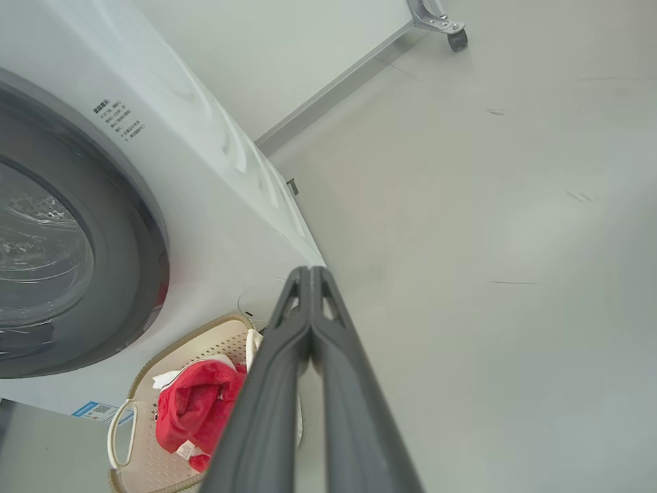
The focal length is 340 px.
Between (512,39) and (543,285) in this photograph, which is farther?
(512,39)

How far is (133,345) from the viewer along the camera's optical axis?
0.55 meters

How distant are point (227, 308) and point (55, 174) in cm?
31.8

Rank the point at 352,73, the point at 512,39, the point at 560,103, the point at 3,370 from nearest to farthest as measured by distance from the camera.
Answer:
the point at 3,370
the point at 560,103
the point at 512,39
the point at 352,73

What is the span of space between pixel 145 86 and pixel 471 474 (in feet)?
1.91

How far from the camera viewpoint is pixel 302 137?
3.682ft

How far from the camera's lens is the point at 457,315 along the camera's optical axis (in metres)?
0.51

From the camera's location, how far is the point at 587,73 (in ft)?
2.15

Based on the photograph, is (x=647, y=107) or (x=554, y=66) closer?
(x=647, y=107)

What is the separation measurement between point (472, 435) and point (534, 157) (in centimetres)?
46.6

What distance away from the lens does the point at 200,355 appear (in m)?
0.58

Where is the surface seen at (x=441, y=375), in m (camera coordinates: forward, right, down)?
(0.463, 0.156, 0.179)

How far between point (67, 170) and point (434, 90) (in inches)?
32.23

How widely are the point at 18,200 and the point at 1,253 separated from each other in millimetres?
110

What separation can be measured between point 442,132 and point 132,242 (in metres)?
0.66

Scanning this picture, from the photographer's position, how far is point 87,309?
1.505ft

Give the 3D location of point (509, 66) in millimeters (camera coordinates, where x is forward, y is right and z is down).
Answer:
(784, 393, -392)

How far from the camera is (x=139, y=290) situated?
44.4 cm

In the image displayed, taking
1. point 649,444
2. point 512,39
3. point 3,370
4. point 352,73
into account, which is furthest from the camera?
point 352,73

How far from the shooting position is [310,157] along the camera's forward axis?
40.17 inches

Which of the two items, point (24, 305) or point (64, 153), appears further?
point (24, 305)

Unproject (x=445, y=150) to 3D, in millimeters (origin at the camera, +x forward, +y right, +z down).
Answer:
(734, 240, -198)

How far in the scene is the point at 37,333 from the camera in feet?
1.53
